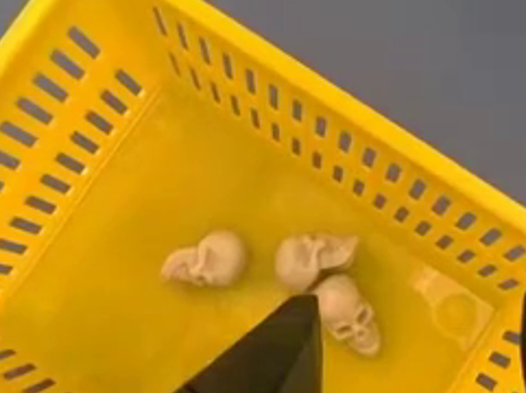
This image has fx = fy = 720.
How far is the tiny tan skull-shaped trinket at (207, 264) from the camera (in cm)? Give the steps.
Actual size ≈ 2.2 cm
Edges: (174, 281), (243, 247)
Apparent size = √((243 - 174)² + (281 - 247)²) = 77 px
Depth = focal length × actual size / apparent size = 720 × 2.2 / 77 = 20.6 cm
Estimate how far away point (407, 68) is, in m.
0.22
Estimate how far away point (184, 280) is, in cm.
20.2
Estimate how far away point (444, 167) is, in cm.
15.8
